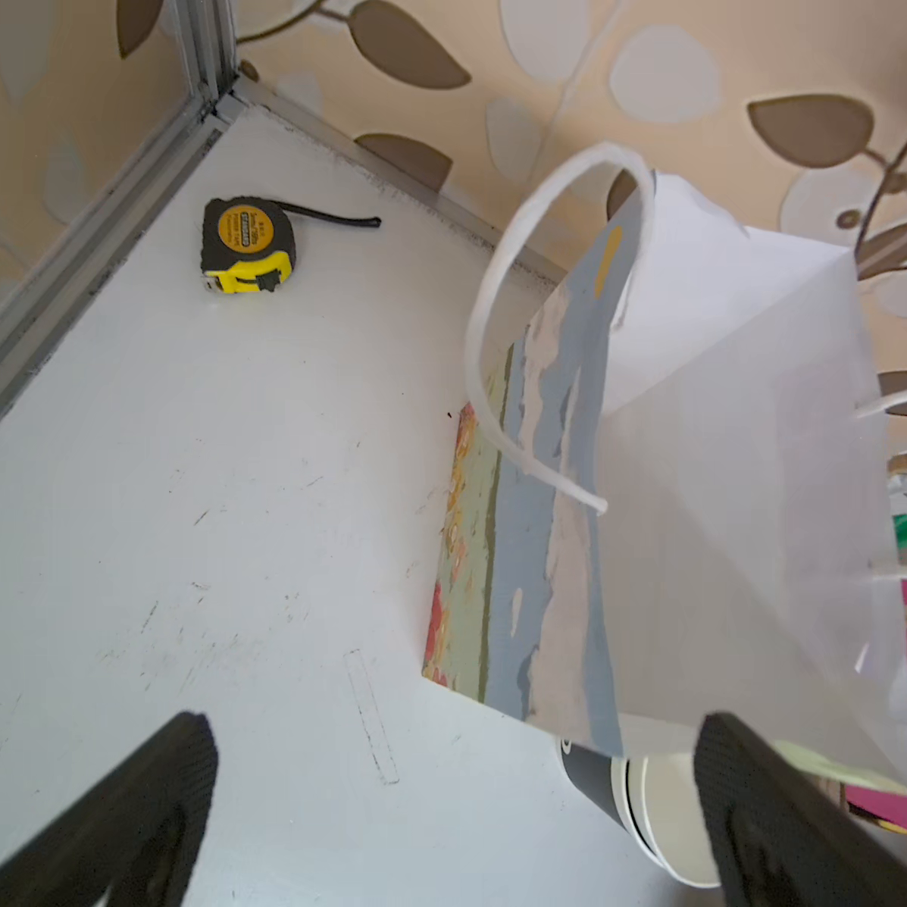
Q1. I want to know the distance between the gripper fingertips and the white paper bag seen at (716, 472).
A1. approx 24.7 centimetres

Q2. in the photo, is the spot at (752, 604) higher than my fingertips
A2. yes

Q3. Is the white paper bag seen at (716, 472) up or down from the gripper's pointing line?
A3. down

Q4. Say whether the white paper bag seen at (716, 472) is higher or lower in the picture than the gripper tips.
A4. higher

